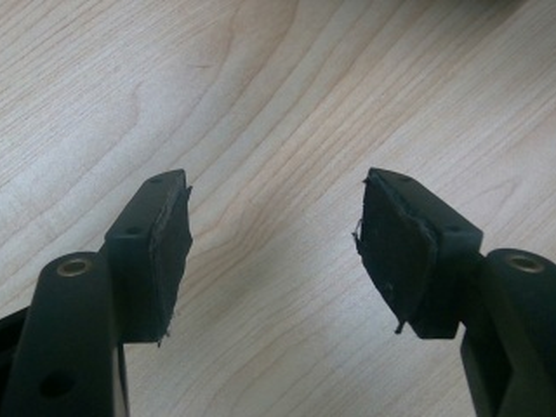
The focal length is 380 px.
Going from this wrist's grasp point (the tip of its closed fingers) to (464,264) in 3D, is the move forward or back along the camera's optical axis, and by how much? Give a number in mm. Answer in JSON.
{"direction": "back", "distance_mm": 29}

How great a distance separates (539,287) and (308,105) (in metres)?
0.11

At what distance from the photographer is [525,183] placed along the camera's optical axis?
0.17 m

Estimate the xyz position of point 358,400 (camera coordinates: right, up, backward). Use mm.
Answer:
(31, -75, -150)

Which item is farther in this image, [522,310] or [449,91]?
[449,91]

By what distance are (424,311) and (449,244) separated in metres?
0.02

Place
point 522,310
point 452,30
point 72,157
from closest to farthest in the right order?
point 522,310
point 72,157
point 452,30

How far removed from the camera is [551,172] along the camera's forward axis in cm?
16.8

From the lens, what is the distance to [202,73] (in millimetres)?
158

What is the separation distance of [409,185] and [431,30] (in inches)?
4.24

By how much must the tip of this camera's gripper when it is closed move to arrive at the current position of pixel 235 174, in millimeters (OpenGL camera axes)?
(-15, 9, -47)

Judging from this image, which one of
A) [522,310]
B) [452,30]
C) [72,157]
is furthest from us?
[452,30]

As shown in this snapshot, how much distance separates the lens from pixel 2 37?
0.495ft

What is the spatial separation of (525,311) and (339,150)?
10.6cm

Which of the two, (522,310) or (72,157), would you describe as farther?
(72,157)

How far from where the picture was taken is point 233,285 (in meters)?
0.15

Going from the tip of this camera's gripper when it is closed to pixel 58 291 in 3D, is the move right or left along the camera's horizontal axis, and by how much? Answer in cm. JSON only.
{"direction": "left", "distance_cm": 3.7}

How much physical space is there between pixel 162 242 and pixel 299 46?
0.388 ft

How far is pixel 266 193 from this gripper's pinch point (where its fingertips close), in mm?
47

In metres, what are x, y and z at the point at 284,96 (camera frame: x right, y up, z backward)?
(0.002, 0.047, -0.160)

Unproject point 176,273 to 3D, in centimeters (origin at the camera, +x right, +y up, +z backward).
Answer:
(-2.5, -1.6, -9.0)

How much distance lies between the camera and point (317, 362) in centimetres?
15.0

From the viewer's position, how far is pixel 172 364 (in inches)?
5.67

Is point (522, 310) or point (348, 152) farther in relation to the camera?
point (348, 152)

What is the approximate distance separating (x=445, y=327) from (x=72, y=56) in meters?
0.17

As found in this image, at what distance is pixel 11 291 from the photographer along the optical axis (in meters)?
0.14

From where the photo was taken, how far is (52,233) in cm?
14.4
